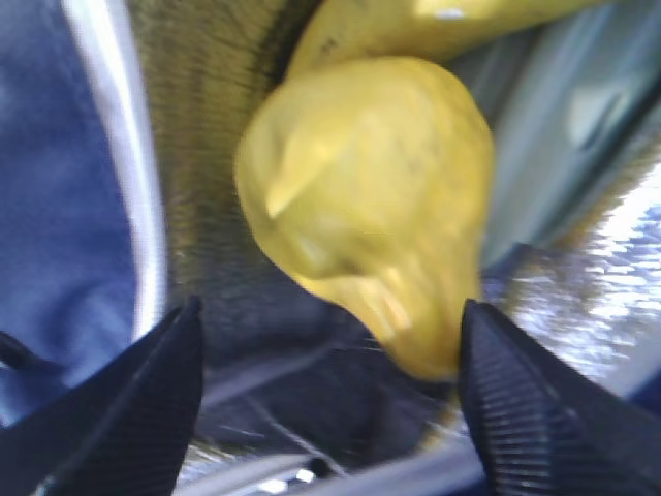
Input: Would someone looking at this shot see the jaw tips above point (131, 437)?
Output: yes
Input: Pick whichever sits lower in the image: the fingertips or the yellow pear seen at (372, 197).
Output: the fingertips
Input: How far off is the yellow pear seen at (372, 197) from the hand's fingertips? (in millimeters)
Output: 36
